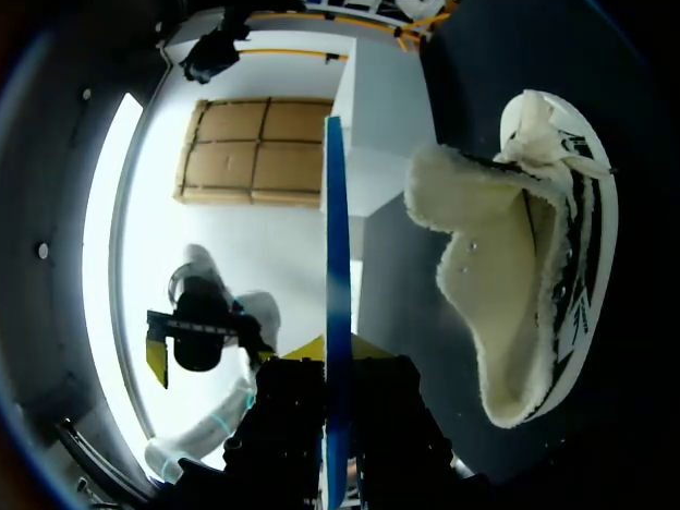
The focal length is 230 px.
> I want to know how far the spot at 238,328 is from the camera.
~25.0 centimeters.
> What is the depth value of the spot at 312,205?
~140.0 centimeters.
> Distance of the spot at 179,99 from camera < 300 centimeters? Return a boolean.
True
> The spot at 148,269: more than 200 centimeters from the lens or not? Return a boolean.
False
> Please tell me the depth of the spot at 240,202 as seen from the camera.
~137.1 centimeters.
